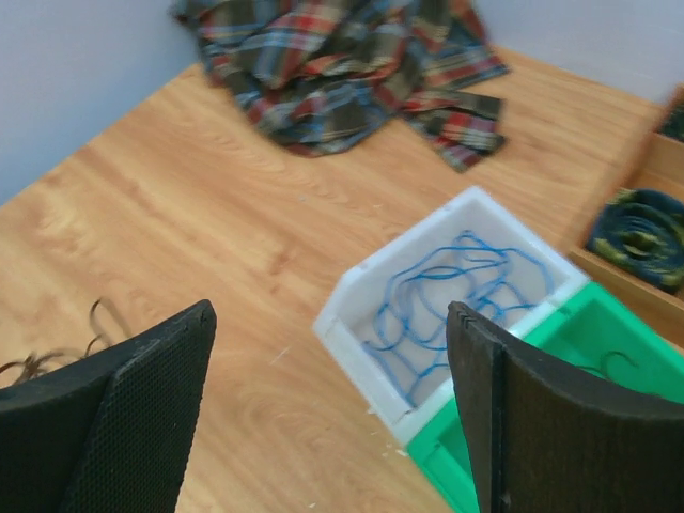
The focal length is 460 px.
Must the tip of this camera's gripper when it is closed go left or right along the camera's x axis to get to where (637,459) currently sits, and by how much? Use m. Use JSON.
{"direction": "right", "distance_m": 0.038}

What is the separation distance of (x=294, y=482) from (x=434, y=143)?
1.214 ft

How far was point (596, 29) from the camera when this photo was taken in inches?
20.09

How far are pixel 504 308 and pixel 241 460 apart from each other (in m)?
0.257

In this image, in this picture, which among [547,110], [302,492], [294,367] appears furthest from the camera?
[547,110]

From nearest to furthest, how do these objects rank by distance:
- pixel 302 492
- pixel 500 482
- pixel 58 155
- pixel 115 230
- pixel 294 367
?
pixel 500 482 < pixel 302 492 < pixel 294 367 < pixel 115 230 < pixel 58 155

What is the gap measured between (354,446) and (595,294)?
21.7 centimetres

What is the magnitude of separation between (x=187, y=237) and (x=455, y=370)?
1.334 feet

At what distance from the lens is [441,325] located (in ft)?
1.333

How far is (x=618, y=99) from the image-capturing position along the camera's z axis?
53.3cm

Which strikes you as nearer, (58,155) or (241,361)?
(241,361)

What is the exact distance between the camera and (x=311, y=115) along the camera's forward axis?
52.3 centimetres

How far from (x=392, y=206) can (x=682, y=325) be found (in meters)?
0.274

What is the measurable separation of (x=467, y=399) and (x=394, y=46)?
512 millimetres

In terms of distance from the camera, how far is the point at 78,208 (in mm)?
523

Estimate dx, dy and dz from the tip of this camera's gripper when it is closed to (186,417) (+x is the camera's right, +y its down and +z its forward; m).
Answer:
(-0.038, 0.024, -0.027)

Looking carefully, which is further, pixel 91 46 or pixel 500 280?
pixel 91 46

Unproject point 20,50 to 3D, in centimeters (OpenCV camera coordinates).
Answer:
(-36.0, -23.1, 51.5)

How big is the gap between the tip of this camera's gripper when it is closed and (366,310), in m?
0.251

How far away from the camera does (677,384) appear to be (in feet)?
0.998

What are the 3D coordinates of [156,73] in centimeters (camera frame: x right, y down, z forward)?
(-26.1, -25.9, 64.7)

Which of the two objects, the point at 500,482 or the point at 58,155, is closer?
the point at 500,482

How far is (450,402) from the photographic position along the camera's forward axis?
0.303 metres

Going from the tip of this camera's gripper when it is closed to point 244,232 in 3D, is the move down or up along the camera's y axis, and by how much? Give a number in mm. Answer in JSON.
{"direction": "up", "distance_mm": 44}

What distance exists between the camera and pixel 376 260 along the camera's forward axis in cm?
36.3

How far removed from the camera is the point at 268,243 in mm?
475

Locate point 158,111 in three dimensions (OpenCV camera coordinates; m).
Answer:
(-0.237, -0.188, 0.596)
